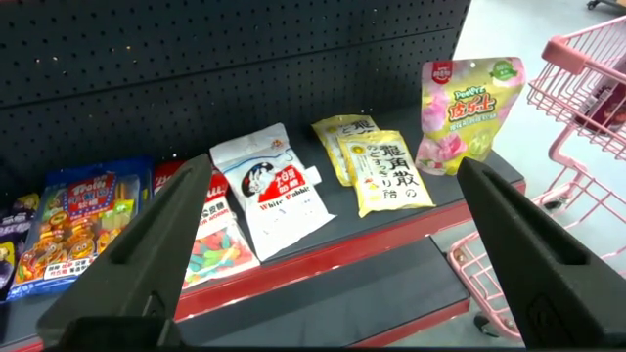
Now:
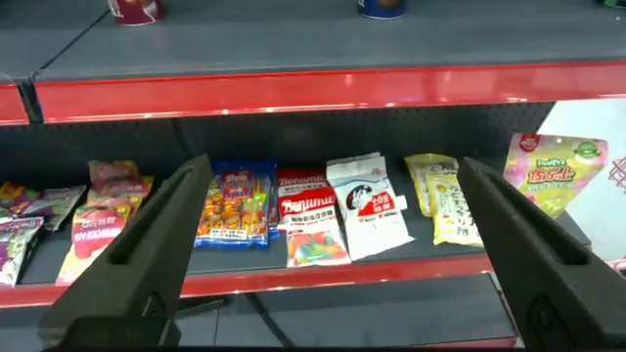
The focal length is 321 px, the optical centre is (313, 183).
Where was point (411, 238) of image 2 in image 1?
[331, 215]
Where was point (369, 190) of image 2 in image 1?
[269, 167]
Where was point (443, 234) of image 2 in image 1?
[368, 202]
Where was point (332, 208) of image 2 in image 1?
[222, 200]
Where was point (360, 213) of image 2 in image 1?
[261, 198]
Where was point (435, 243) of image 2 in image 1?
[362, 216]
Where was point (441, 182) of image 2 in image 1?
[356, 143]
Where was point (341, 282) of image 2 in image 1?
[253, 292]
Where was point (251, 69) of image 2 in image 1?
out of view
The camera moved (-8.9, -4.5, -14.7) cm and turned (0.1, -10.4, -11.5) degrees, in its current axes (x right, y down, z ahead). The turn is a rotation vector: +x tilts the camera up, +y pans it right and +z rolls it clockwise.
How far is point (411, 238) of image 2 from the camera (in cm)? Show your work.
Match in image 1: (331, 215)
Lens distortion: small
With the camera's turn undone = (331, 215) rotated by (-0.1, 10.4, 11.5) degrees = (383, 225)
Parallax in x = 383 − 411 = -28 px
Pixels from centre = 383 − 313 = 70 px
Depth = (focal length × move right − pixels from centre × move ahead) / parallax = (321 × (-8.9) − 70 × (-14.7)) / (-28) = (-2856.9 − (-1029)) / (-28) = -1827.9 / (-28) = 65.3 cm
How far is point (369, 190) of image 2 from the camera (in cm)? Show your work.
Match in image 1: (269, 167)
Lens distortion: small
With the camera's turn undone = (269, 167) rotated by (-0.1, 10.4, 11.5) degrees = (331, 165)
Parallax in x = 331 − 369 = -38 px
Pixels from centre = 331 − 313 = 18 px
Depth = (focal length × move right − pixels from centre × move ahead) / parallax = (321 × (-8.9) − 18 × (-14.7)) / (-38) = (-2856.9 − (-264.6)) / (-38) = -2592.3 / (-38) = 68.2 cm
